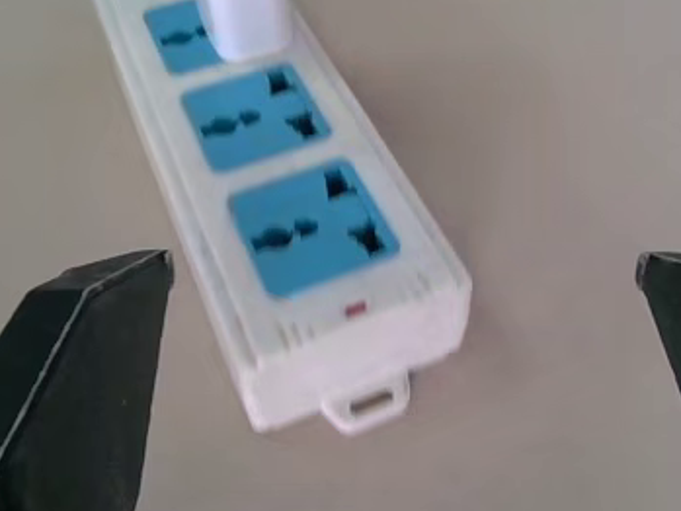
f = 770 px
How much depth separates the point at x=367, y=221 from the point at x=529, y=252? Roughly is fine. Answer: 5 cm
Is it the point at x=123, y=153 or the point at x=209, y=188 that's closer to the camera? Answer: the point at x=209, y=188
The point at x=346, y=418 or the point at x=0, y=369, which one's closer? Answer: the point at x=0, y=369
